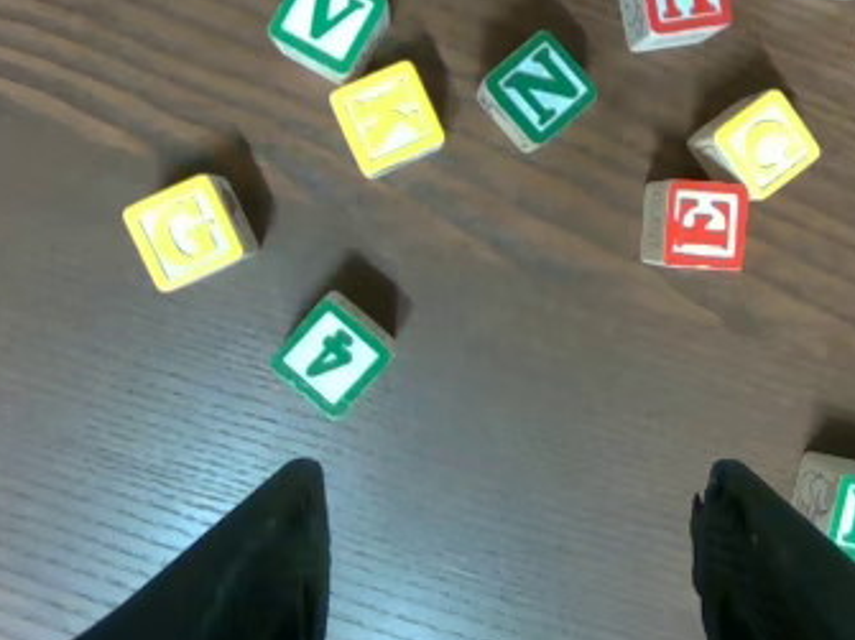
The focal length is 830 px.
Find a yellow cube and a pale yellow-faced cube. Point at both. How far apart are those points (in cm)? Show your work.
Yellow cube: pixel (384, 108), depth ~ 27.5 cm
Pale yellow-faced cube: pixel (751, 146), depth ~ 29.0 cm
Difference in the image plane ~ 12.7 cm
Depth difference = 29.0 - 27.5 = 1.5 cm
Straight-line distance = sqrt(difference in the image plane**2 + depth difference**2) = sqrt(12.7**2 + 1.5**2) = 12.8 cm
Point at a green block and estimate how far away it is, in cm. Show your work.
Position in the image: (333, 358)
Opposite edges: (302, 394), (367, 318)
Size in the image = sqrt((367 - 302)**2 + (394 - 318)**2) = 100 px
Physical size ~ 3.2 cm
Depth = focal length * physical size / size in the image = 830 * 3.2 / 100 = 26.6 cm
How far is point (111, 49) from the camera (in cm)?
29.4
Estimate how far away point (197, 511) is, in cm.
29.7
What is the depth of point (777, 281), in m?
0.322
